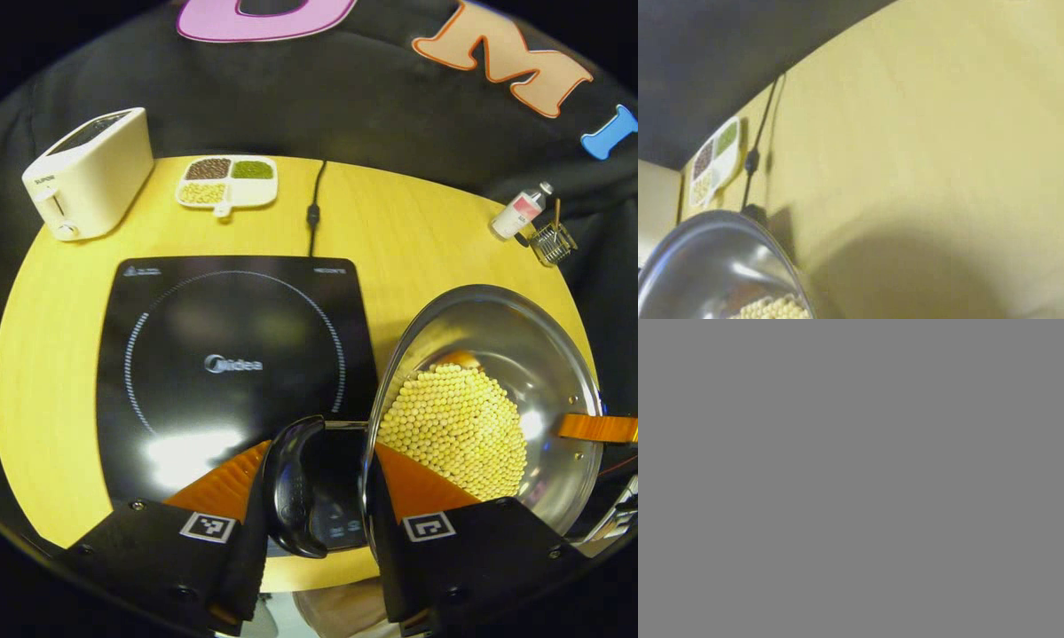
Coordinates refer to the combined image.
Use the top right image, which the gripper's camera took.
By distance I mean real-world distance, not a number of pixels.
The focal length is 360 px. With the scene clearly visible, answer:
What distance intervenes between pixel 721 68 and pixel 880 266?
0.474 m

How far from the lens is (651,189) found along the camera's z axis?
2.055 feet

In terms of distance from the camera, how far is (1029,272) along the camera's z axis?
0.221 m

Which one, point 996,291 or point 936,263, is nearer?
point 996,291

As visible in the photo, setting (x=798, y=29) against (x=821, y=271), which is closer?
(x=821, y=271)

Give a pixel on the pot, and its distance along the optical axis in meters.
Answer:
[690, 314], 0.239 meters

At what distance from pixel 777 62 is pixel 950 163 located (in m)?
0.415

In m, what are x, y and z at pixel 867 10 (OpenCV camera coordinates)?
(0.016, -0.291, 0.548)

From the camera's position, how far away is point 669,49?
1.642 ft

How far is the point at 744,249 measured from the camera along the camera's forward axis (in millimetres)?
212

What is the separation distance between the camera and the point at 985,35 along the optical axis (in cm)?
37.5

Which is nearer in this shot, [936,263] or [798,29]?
[936,263]

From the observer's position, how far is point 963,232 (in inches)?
10.68

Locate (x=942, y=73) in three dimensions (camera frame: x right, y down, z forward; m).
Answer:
(0.098, -0.117, 0.384)

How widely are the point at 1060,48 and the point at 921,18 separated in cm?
22.1

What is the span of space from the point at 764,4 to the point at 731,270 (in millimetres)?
455

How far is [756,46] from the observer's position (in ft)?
1.836

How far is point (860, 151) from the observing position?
401 millimetres
